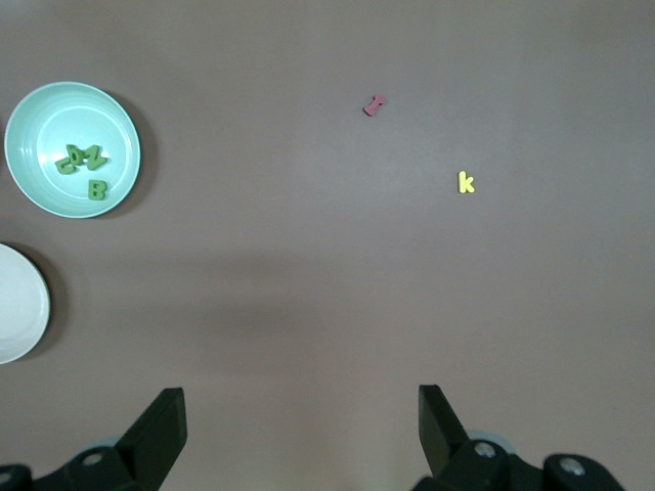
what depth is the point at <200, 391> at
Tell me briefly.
65.7 cm, roughly.

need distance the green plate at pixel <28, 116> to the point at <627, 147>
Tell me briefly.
approx 92.0 cm

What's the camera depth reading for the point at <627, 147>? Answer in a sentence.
The depth is 61.7 cm.

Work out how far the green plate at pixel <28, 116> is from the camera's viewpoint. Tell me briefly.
Maybe 58.5 cm.

